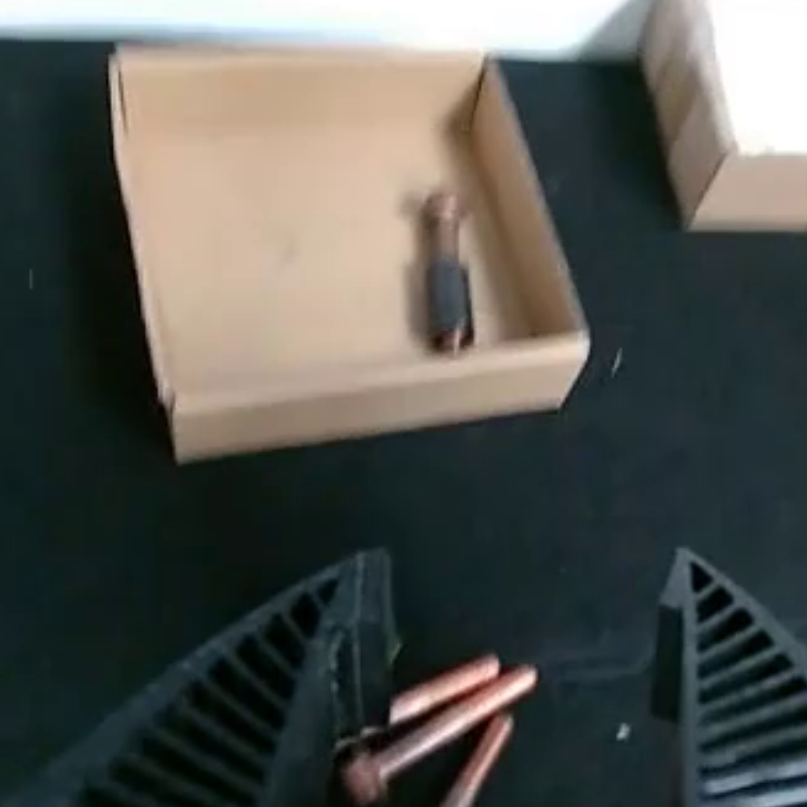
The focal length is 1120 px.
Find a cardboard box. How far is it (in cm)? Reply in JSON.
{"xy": [277, 225], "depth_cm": 43.8}
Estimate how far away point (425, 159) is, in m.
0.468
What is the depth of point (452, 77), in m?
0.454
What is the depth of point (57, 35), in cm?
46.0
